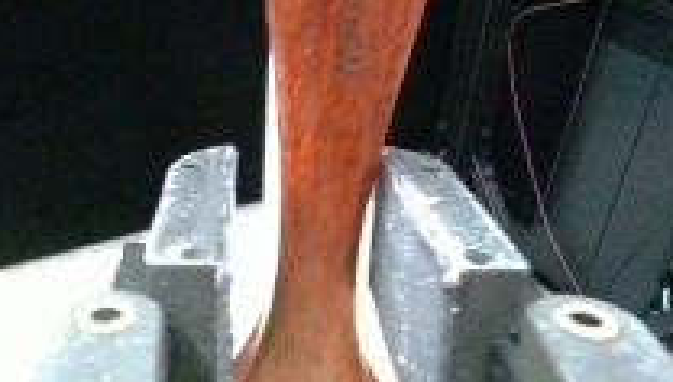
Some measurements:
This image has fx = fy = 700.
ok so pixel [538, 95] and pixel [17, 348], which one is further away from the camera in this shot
pixel [538, 95]

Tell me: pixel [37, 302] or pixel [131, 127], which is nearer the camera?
pixel [37, 302]

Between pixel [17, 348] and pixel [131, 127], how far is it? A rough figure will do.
29 inches

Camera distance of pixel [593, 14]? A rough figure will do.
51 inches

